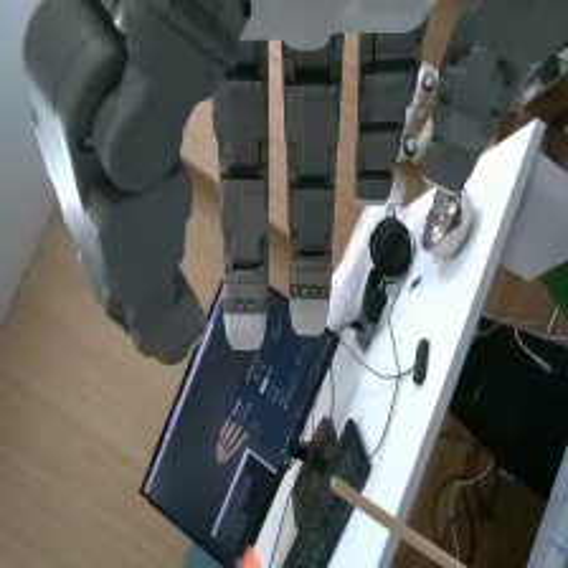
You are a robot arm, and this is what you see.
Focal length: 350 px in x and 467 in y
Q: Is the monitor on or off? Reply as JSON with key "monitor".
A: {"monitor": "on"}
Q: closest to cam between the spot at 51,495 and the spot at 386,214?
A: The spot at 386,214
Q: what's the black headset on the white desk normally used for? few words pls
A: listening to audio
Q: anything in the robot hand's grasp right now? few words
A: no, nothing held
